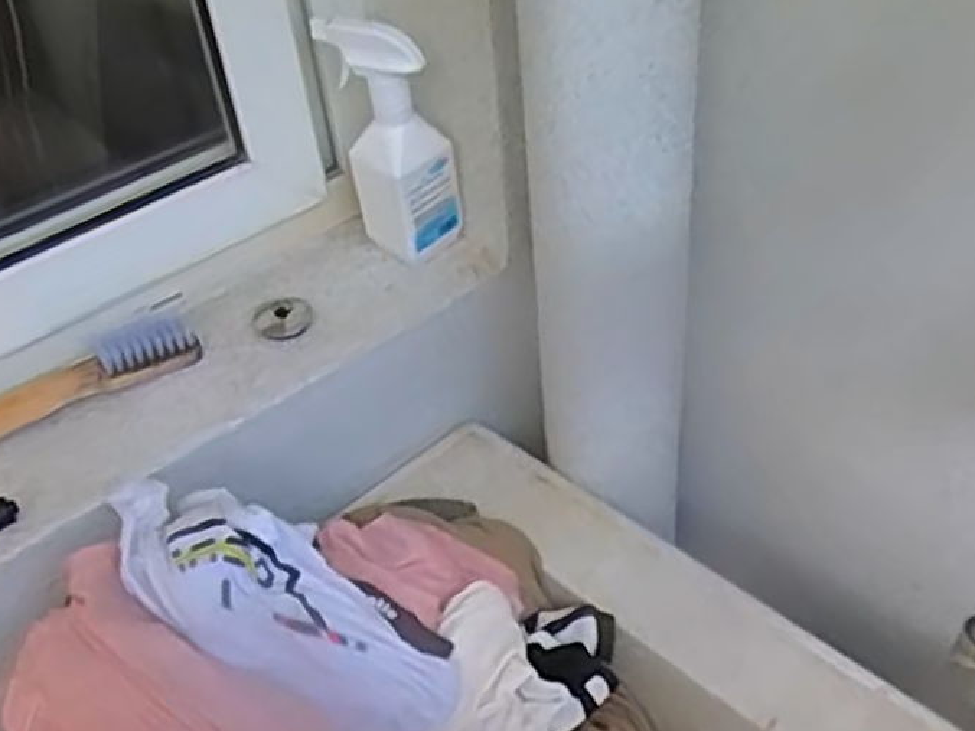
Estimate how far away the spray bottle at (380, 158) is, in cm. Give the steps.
Endpoints: (362, 19), (428, 257)
Real span ≈ 19.1 cm
Span in the image = √((428 − 362)² + (257 − 19)²) = 247 px
Focal length ≈ 1030 px
Depth = focal length × real span / span in the image = 1030 × 19.1 / 247 = 79.6 cm
